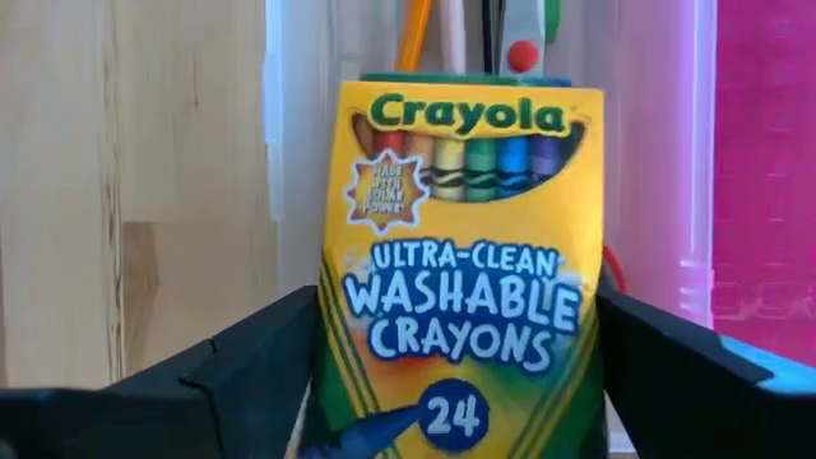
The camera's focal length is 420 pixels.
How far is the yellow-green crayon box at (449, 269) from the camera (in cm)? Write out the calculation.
Actual size ≈ 6.1 cm
Edge pixels: (321, 269), (598, 271)
Size in the image = √((598 − 321)² + (271 − 269)²) = 277 px
Depth = focal length × actual size ÷ size in the image = 420 × 6.1 ÷ 277 = 9.2 cm
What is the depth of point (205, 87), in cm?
15.5
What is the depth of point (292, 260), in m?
0.160
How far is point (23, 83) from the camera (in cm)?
15.3
